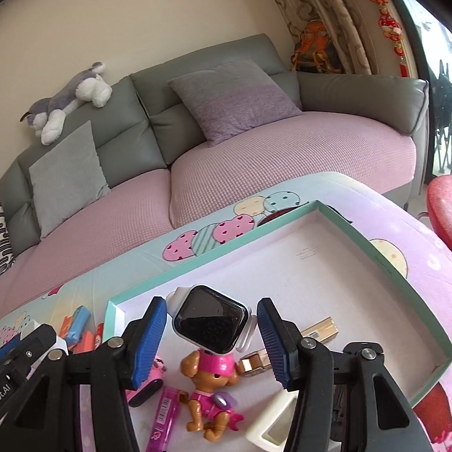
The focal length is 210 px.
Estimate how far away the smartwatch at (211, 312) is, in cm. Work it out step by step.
Physical size ≈ 3.2 cm
Edges: (195, 345), (221, 293)
Size in pixels = √((221 − 195)² + (345 − 293)²) = 58 px
Depth = focal length × physical size / size in pixels = 210 × 3.2 / 58 = 11.6 cm
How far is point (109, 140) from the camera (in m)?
0.827
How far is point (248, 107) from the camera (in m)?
0.653
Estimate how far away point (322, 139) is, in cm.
44.5
